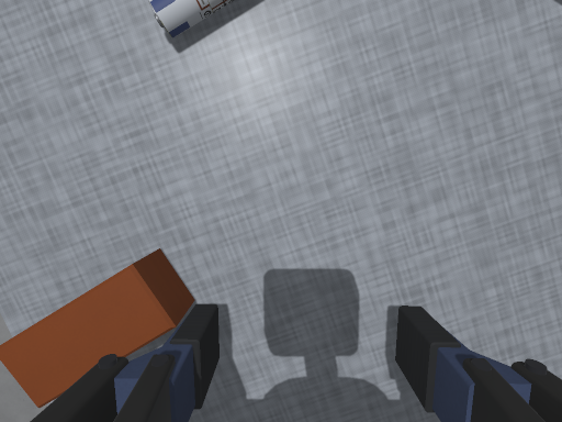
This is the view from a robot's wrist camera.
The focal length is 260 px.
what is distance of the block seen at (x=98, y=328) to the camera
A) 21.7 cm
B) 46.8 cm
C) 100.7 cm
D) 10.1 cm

D)

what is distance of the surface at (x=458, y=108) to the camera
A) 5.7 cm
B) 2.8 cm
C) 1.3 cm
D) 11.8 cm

D)

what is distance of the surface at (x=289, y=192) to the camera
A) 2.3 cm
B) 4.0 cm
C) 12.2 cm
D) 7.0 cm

C)

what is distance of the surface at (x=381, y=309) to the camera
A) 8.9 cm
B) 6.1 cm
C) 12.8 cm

C)

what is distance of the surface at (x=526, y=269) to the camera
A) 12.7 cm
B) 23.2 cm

A)

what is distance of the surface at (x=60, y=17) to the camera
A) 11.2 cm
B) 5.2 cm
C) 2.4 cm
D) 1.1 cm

A)

